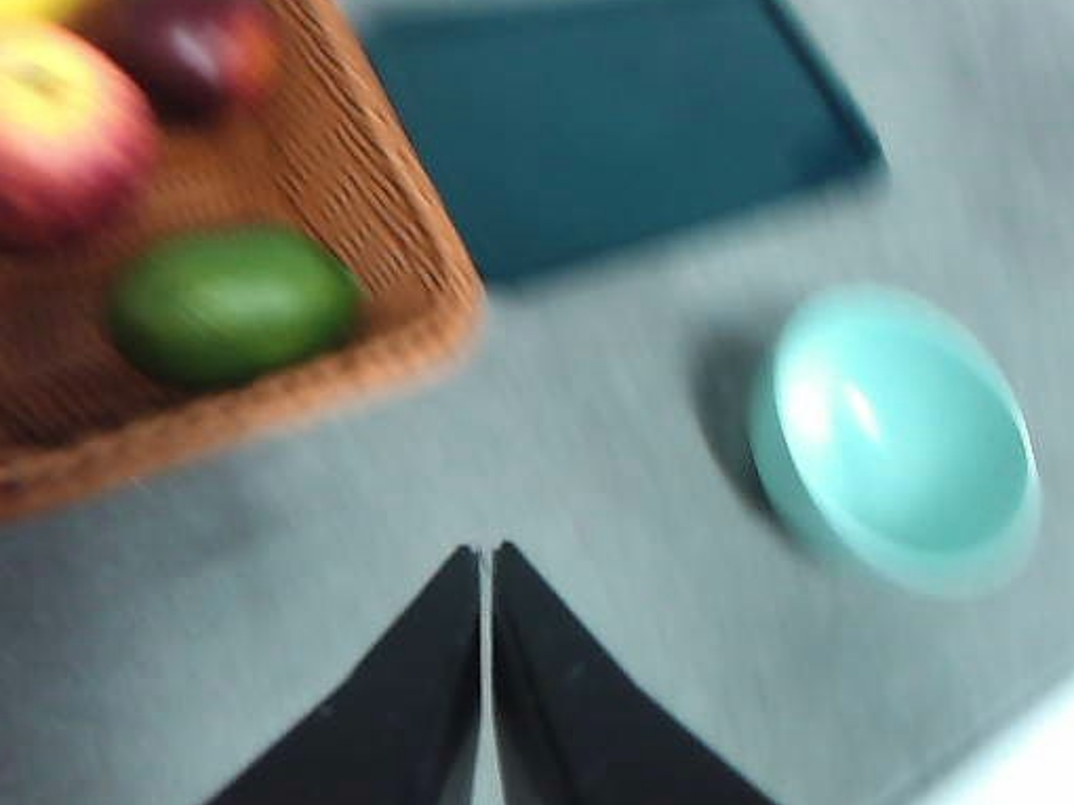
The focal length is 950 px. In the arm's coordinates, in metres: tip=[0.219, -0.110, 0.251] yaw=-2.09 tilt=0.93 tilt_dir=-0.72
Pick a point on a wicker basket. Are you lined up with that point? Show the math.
Wicker basket: pixel (401, 173)
Where the gripper would land if lowered vertically: (310, 786)
Gap right in the image ~ 0.007 m
Gap up in the image ~ 0.203 m
Image right, in the arm's axes = (cos(yaw), sin(yaw)) = (cos(-2.09), sin(-2.09)) = (-0.496, -0.868)
Image up, in the arm's axes = (-sin(yaw), cos(yaw)) = (0.868, -0.496)
Move = gap right * image right + gap up * image up = 0.007 * (-0.496, -0.868) + 0.203 * (0.868, -0.496) = (0.173, -0.107) m
Target = tip + move = (0.219, -0.110) + (0.173, -0.107) = (0.392, -0.217) m
Distance to move = sqrt(0.173**2 + (-0.107)**2) = 0.203 m
Lined up (within 0.02 m)? 0.203 >= 0.02, so no
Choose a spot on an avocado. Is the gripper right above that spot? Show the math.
Avocado: pixel (232, 302)
Where the gripper would land if lowered vertically: (310, 786)
Gap right in the image ~ -0.046 m
Gap up in the image ~ 0.139 m
Image right, in the arm's axes = (cos(yaw), sin(yaw)) = (cos(-2.09), sin(-2.09)) = (-0.496, -0.868)
Image up, in the arm's axes = (-sin(yaw), cos(yaw)) = (0.868, -0.496)
Move = gap right * image right + gap up * image up = -0.046 * (-0.496, -0.868) + 0.139 * (0.868, -0.496) = (0.143, -0.029) m
Target = tip + move = (0.219, -0.110) + (0.143, -0.029) = (0.362, -0.139) m
Distance to move = sqrt(0.143**2 + (-0.029)**2) = 0.146 m
Lined up (within 0.02 m)? 0.146 >= 0.02, so no
